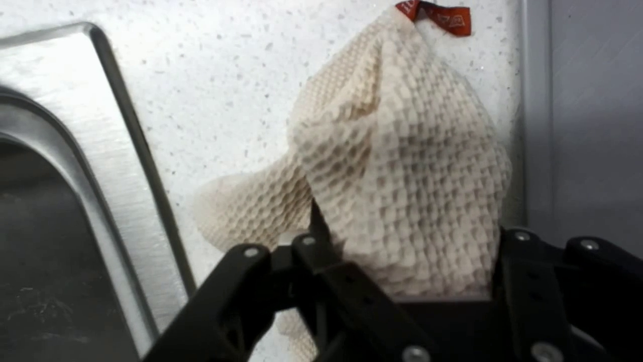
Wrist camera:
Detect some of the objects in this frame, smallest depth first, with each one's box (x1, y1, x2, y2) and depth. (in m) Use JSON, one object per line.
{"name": "gray plastic tray", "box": [521, 0, 643, 256], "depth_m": 0.173}
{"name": "stainless steel sink", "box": [0, 23, 195, 361], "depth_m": 0.347}

